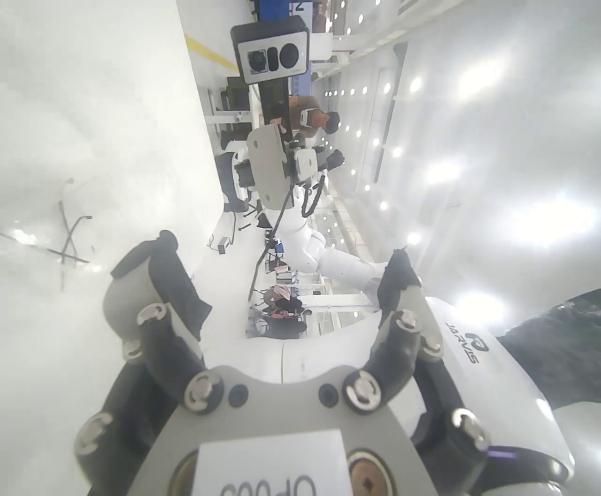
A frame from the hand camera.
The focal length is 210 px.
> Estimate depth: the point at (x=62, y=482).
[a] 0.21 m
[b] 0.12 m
a
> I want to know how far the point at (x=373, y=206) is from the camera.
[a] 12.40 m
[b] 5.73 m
b
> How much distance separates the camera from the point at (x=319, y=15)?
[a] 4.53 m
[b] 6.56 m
a
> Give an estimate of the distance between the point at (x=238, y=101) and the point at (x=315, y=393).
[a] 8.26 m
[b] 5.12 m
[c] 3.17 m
c
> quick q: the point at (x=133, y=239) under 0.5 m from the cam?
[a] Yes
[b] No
a
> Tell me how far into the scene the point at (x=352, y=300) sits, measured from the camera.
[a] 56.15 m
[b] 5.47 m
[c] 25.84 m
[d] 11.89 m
b
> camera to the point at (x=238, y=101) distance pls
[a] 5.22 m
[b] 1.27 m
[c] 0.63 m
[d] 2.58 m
d
